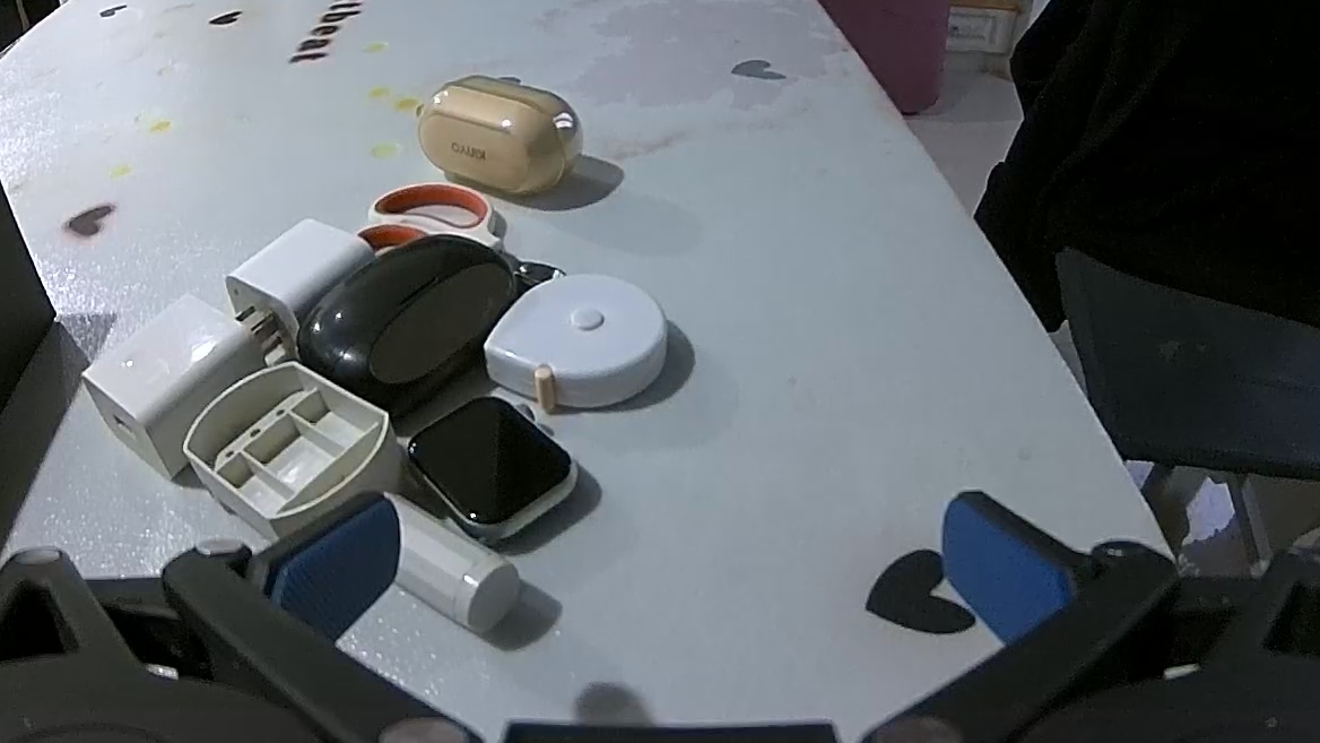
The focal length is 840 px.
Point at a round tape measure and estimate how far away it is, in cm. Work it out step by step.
Position in the image: (582, 350)
Edges: (486, 342), (668, 342)
Apparent span = 668 - 486 = 182 px
Physical span: about 5.6 cm
Distance from the camera = focal length * physical span / apparent span = 840 * 5.6 / 182 = 25.8 cm
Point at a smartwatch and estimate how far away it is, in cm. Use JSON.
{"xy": [492, 468], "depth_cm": 22.0}
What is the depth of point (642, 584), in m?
0.208
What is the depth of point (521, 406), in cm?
24.1
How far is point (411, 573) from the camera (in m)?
0.190
